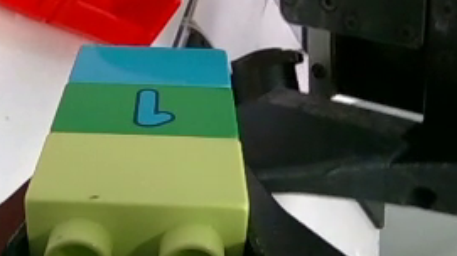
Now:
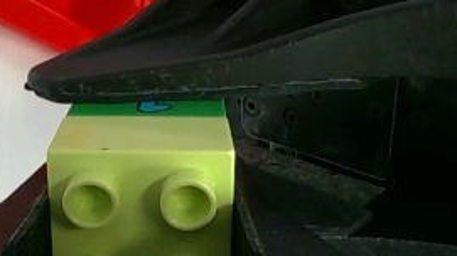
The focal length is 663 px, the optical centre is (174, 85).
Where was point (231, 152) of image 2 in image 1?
moved
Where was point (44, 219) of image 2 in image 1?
on the gripper
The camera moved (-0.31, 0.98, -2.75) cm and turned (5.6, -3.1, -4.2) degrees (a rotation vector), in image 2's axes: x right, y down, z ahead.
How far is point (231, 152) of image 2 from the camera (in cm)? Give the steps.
Same point in image 1: it moved, so can't triangulate
Depth by eye ≈ 10.7 cm
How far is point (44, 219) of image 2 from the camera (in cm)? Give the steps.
Same point in image 1: it moves with the camera, so can't triangulate
Depth by eye ≈ 11.1 cm
